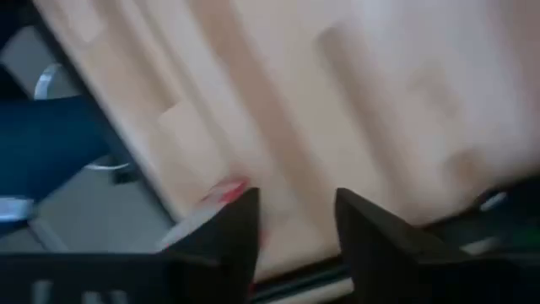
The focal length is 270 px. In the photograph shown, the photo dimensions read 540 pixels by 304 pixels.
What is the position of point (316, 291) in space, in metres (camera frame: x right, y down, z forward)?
(0.050, 0.152, 0.298)

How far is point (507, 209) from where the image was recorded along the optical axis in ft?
0.763

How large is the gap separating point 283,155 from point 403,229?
0.201 meters

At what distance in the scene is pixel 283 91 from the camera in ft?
0.838

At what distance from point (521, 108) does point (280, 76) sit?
0.201 meters

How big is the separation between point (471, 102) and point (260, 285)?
28.1 cm

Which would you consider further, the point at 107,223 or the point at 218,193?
the point at 107,223

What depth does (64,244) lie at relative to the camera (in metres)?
1.465

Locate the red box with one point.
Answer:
[221,194]

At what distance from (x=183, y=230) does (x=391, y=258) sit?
18.6 centimetres

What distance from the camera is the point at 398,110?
238 mm

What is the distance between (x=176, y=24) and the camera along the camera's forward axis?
26.0 cm

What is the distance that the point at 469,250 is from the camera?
24.4 cm

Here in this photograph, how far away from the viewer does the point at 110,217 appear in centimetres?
134.0

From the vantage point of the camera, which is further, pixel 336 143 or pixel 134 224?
pixel 134 224

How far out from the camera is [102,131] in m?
0.302

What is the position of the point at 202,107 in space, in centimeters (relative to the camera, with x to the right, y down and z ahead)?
(-6.9, -4.6, 27.1)

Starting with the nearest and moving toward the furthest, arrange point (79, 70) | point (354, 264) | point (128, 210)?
point (354, 264)
point (79, 70)
point (128, 210)
